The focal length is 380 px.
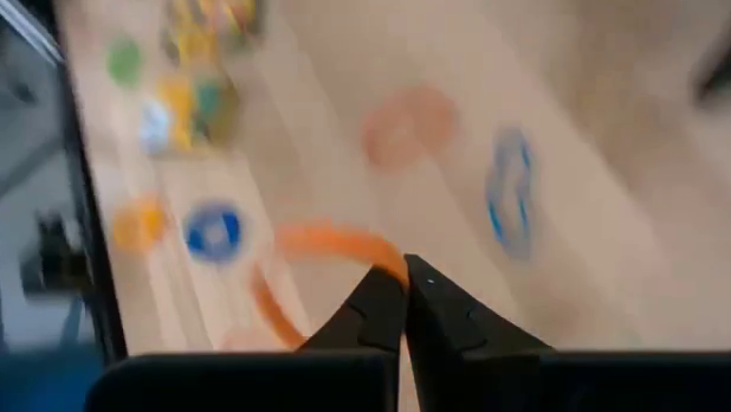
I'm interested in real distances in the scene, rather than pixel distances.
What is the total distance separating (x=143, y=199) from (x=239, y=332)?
0.598ft

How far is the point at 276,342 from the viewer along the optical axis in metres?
0.304

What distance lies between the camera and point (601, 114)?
25.5cm

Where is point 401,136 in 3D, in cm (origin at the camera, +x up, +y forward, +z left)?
(5.5, 30.4, -2.8)

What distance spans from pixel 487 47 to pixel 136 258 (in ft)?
1.229

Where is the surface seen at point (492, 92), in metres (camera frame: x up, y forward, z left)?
(0.084, 0.285, -0.095)

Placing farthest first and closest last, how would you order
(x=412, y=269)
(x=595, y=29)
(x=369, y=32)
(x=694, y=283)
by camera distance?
(x=369, y=32)
(x=595, y=29)
(x=694, y=283)
(x=412, y=269)

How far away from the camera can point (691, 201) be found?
0.226 m

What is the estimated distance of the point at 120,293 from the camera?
1.238 feet

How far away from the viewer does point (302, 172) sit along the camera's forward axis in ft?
1.085

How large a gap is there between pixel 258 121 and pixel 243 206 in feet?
0.268

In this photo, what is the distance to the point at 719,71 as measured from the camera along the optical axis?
0.700 ft

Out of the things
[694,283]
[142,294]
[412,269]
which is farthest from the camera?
[142,294]

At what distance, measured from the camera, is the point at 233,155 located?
1.189 feet

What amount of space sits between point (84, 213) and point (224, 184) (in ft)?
0.617

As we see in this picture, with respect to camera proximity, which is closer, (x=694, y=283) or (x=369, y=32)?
(x=694, y=283)

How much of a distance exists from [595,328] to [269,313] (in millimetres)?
233

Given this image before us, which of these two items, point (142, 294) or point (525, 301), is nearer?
point (525, 301)

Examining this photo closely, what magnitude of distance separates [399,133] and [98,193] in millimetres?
344

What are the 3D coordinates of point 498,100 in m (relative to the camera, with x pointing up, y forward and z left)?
(0.078, 0.282, -0.098)

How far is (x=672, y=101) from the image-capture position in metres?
0.241

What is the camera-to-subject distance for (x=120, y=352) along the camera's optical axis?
36.0 cm

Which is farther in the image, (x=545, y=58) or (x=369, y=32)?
(x=369, y=32)
